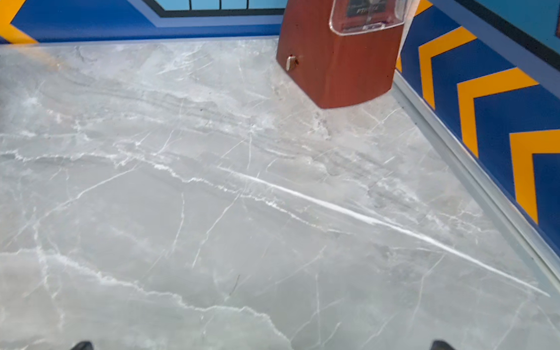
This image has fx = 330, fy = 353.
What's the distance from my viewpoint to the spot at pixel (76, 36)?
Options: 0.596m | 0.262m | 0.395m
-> 0.395m
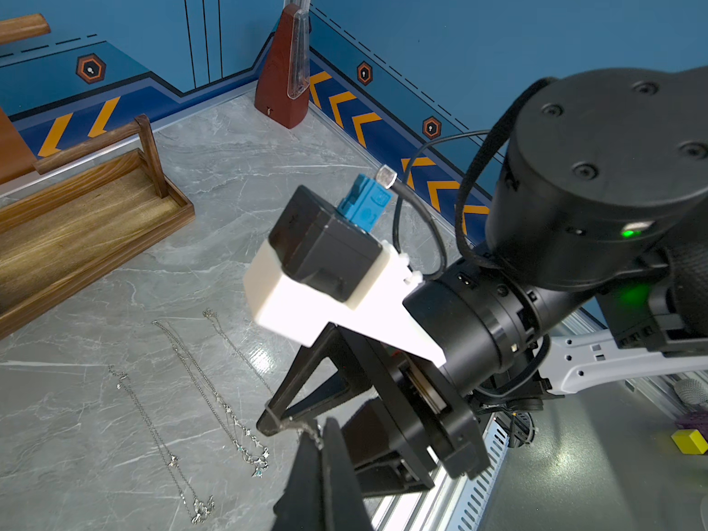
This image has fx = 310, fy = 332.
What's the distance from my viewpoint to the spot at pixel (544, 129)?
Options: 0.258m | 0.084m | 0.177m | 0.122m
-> 0.122m
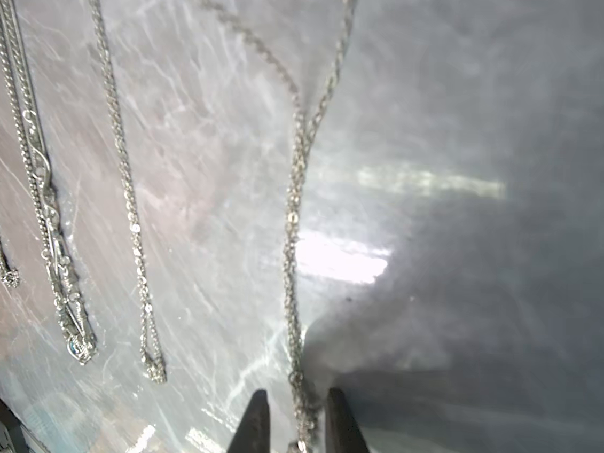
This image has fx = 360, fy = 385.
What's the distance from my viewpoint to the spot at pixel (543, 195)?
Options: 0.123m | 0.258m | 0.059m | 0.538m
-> 0.059m
